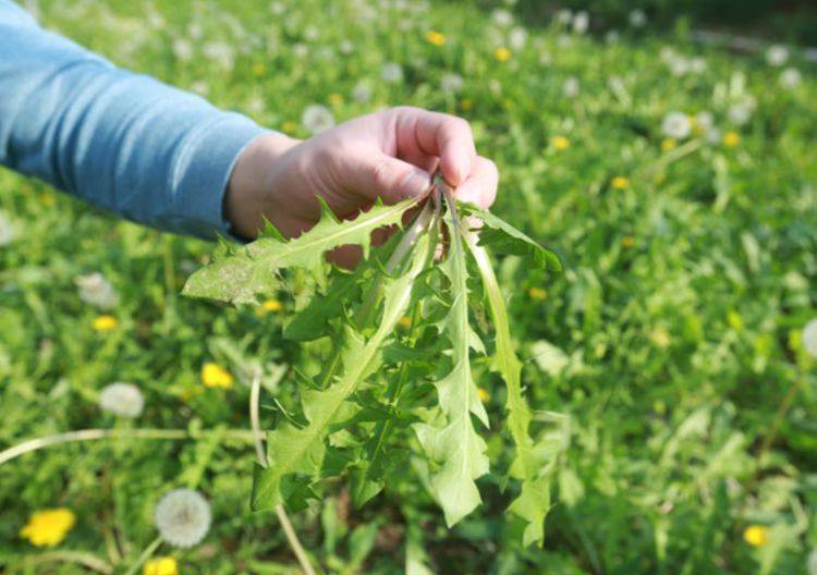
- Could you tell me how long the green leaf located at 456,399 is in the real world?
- 20.0 cm
